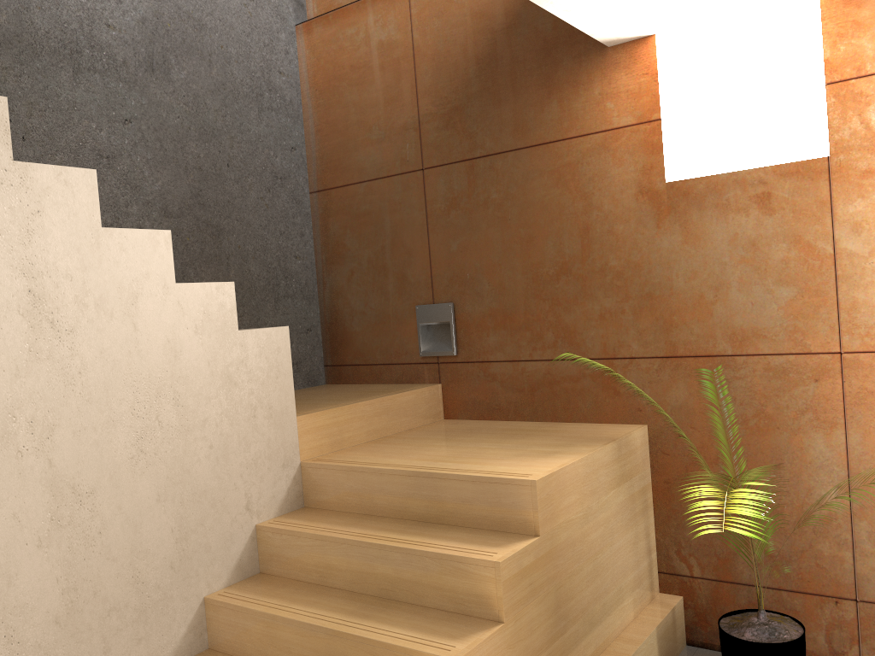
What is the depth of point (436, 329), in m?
3.775
